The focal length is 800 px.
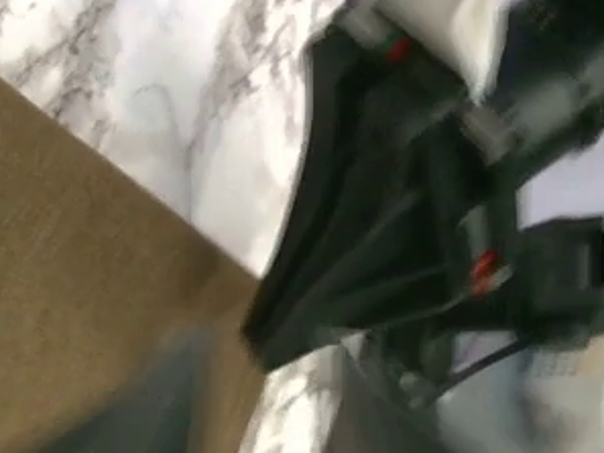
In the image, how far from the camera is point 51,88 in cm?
27.7

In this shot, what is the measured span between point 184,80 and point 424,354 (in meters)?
0.309

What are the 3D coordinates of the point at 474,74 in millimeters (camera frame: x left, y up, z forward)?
(-50, 44, 231)

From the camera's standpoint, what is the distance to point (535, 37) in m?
0.262

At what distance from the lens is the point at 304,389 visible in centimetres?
43.5

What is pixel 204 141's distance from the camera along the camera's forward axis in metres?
0.363

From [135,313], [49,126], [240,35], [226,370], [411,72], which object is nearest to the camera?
[411,72]

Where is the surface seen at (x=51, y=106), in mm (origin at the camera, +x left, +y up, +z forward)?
(87, 42, 276)

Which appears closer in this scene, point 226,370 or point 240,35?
point 226,370

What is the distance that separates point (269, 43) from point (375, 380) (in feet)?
1.098

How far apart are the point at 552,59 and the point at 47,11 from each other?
0.566 feet

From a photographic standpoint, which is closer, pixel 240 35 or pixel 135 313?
pixel 135 313

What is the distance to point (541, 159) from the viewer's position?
0.267 metres

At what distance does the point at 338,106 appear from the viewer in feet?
0.823

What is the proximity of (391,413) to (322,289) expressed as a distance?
0.181m

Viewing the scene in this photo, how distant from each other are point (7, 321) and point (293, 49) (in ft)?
0.833

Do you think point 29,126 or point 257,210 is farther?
point 257,210

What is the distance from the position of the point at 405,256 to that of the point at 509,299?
28.5 cm

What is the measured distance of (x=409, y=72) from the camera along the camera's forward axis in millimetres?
238

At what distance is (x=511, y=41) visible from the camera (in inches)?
10.36

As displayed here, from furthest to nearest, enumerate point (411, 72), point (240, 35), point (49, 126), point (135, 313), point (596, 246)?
1. point (596, 246)
2. point (240, 35)
3. point (135, 313)
4. point (49, 126)
5. point (411, 72)

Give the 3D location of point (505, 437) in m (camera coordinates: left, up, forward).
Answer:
(-0.209, -0.217, 0.814)

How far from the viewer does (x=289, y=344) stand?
0.974 feet
